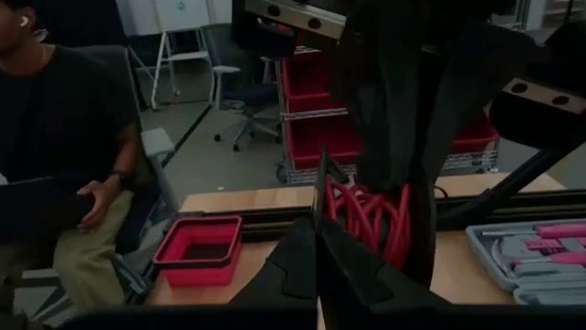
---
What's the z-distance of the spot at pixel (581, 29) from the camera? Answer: 15.1 cm
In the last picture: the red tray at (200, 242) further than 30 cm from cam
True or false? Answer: true
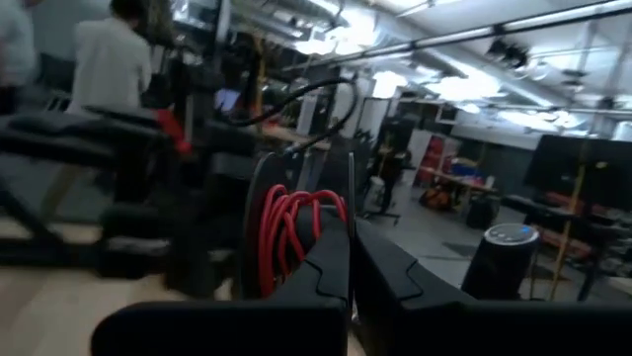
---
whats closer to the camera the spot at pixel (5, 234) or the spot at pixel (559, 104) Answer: the spot at pixel (5, 234)
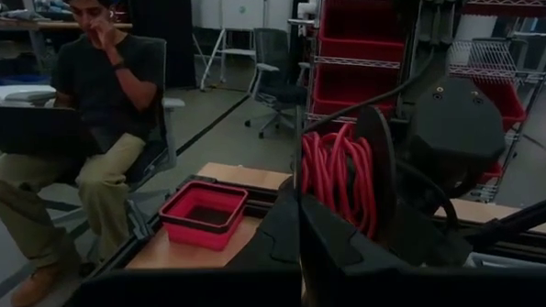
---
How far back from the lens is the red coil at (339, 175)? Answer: 12.3 cm
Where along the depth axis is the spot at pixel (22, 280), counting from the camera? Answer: 131.0 cm
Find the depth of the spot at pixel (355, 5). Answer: 157.1 cm
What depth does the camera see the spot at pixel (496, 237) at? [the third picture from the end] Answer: 50.5 cm
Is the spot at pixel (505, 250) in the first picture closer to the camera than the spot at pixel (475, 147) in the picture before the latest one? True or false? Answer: true
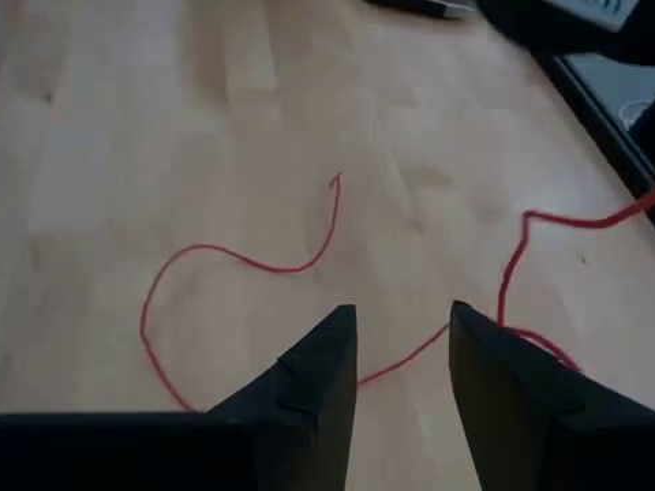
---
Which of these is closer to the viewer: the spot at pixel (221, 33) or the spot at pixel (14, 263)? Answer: the spot at pixel (14, 263)
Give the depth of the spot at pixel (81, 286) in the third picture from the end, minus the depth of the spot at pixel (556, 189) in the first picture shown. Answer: -9.7 cm
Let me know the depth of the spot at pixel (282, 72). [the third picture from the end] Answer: 525.6 cm
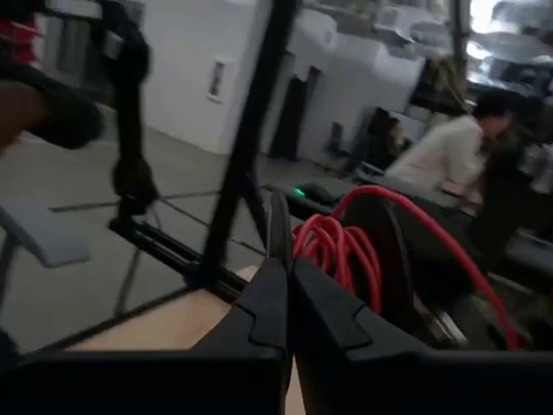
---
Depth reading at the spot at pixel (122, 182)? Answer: 75.9 cm
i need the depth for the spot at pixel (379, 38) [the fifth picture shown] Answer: 521.6 cm
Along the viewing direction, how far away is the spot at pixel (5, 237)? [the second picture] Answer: 57.6 cm
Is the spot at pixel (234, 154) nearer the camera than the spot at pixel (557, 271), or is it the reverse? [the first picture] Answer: the spot at pixel (557, 271)
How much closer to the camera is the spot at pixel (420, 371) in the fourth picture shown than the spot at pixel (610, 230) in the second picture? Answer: 171.5 cm
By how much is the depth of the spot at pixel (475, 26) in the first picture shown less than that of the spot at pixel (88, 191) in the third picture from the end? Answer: 91.3 cm
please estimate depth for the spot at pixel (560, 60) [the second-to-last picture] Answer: 46.4 cm
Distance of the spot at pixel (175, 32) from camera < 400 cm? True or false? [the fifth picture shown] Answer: false
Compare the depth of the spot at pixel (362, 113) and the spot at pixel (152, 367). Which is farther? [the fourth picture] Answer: the spot at pixel (362, 113)
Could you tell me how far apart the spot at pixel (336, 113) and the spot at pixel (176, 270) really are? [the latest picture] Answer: 519.8 cm
